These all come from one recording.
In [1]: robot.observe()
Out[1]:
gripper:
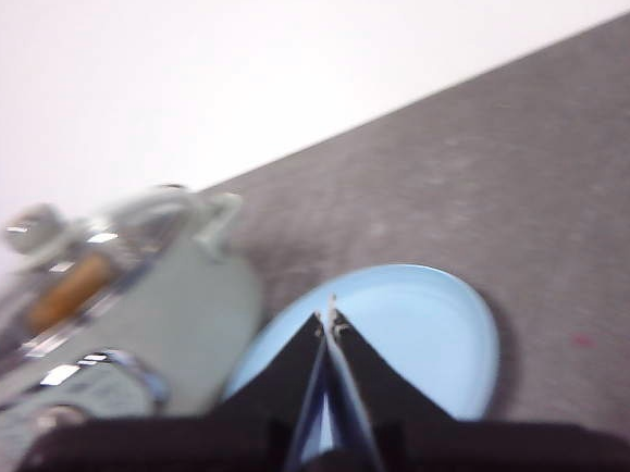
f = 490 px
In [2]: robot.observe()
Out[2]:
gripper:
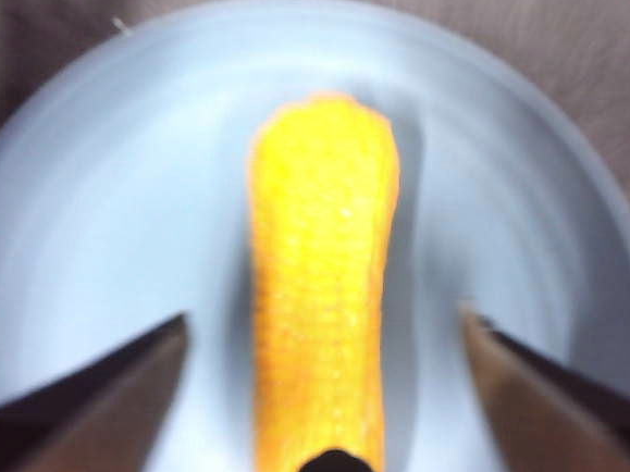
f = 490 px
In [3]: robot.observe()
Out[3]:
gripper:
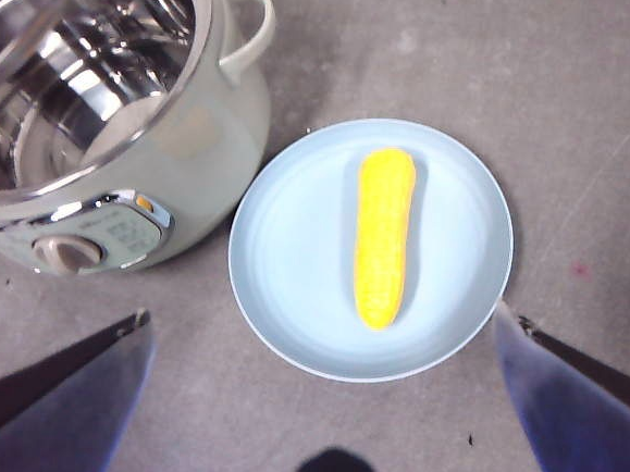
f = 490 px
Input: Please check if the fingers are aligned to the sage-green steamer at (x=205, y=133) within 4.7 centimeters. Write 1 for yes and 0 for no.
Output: 0
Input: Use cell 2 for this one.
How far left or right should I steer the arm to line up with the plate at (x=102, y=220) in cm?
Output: 7.3 centimeters to the left.
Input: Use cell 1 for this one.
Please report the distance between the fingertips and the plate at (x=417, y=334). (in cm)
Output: Something like 23.5 centimeters.
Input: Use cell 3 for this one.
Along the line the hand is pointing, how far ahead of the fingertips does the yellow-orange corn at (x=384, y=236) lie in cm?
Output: Approx. 18.8 centimeters.
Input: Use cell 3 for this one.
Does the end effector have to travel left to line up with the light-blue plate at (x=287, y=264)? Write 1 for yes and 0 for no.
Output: 1
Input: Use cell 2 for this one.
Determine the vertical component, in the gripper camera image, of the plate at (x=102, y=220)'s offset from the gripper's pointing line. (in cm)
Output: Around 1.7 centimeters up, I think.
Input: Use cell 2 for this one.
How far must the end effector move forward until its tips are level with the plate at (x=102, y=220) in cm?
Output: About 3.5 centimeters.
